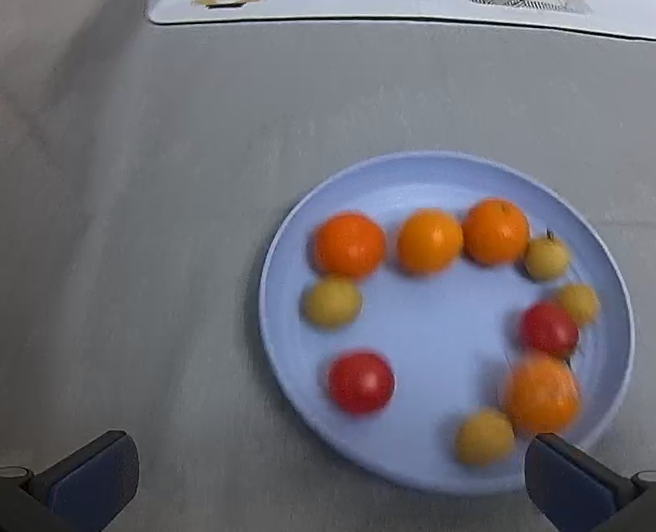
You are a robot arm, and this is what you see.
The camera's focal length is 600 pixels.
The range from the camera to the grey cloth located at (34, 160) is 27.8cm.
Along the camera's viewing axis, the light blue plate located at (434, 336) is 30.4cm out.
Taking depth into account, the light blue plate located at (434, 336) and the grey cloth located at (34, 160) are 22.8cm apart.
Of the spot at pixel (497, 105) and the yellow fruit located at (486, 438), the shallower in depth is the yellow fruit located at (486, 438).
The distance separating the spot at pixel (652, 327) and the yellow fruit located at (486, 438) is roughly 13.7cm.
